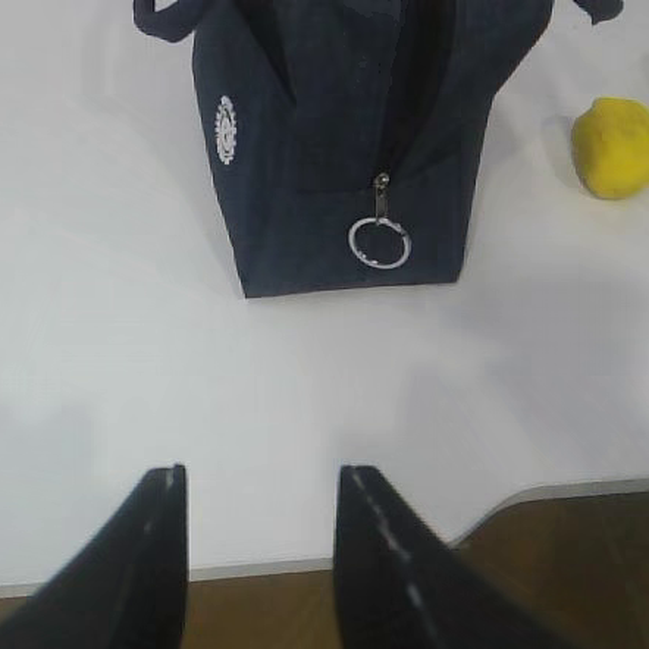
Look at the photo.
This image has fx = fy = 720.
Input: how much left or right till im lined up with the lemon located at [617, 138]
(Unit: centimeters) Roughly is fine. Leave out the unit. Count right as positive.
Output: 21
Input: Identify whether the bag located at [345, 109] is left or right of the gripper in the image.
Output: right
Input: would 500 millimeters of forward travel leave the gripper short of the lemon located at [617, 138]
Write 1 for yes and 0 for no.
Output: 0
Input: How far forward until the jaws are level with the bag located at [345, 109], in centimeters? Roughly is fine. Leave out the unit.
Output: 22
